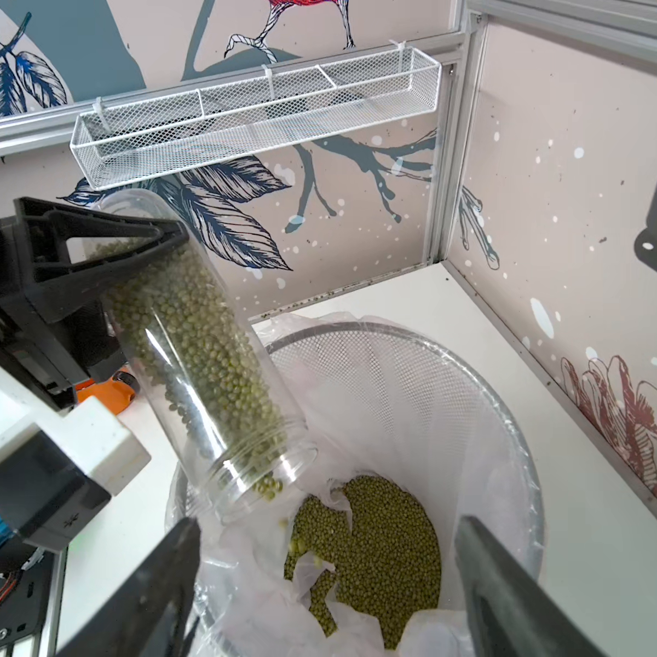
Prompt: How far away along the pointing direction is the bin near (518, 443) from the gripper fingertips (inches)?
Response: That'd be 4.9 inches.

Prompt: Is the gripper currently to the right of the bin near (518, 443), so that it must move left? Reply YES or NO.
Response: NO

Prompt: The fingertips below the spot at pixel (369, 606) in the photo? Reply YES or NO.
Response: NO.

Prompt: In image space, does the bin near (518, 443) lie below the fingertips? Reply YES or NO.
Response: NO.

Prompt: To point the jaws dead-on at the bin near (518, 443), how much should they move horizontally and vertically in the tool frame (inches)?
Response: Shift 5.0 inches to the right and 3.4 inches down.

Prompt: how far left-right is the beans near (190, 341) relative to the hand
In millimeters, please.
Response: It's 67 millimeters to the left.

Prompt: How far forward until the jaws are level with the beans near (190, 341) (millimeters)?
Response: 95 millimeters from the fingertips.

